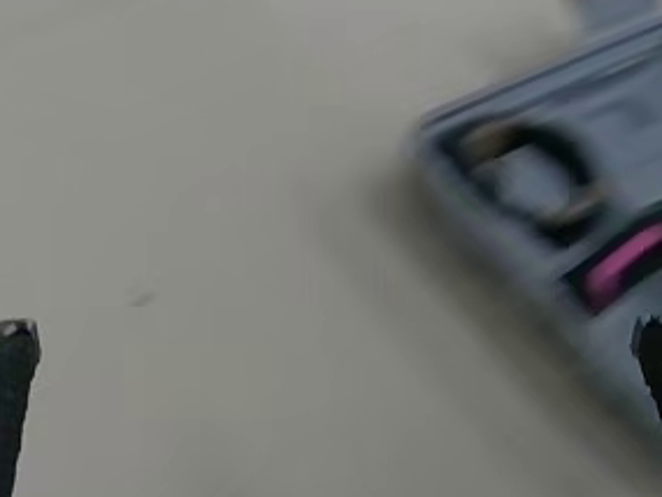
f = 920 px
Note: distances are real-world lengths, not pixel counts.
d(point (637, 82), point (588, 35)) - 2.3 centimeters.
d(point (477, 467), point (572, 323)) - 4.2 centimeters.
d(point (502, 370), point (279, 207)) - 7.5 centimeters.
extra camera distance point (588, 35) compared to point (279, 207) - 4.2 centimeters.
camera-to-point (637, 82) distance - 28.9 centimeters.
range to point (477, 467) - 21.1 centimeters.
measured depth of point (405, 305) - 23.9 centimeters.
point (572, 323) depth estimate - 22.3 centimeters.
